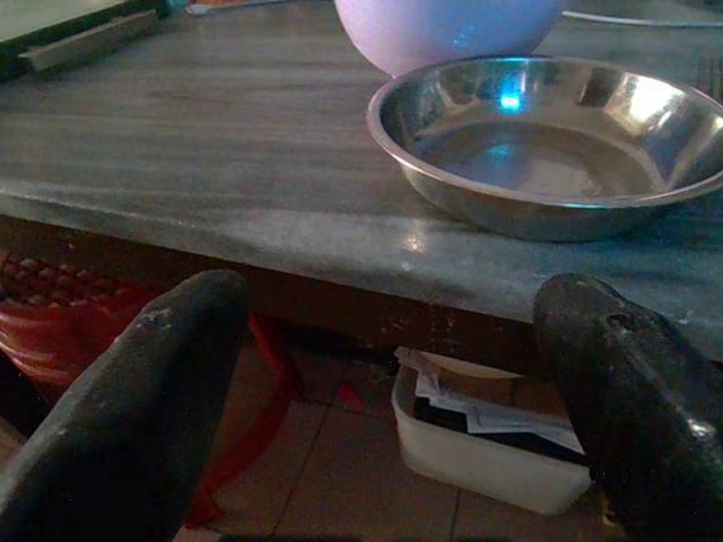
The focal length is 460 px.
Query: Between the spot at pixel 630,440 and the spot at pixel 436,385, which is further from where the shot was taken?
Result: It's the spot at pixel 436,385.
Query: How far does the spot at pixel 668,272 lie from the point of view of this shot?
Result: Somewhere near 170 mm.
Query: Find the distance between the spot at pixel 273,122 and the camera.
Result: Around 283 mm.
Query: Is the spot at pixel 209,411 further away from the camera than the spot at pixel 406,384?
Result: No.
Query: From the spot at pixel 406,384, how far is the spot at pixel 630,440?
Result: 655 mm
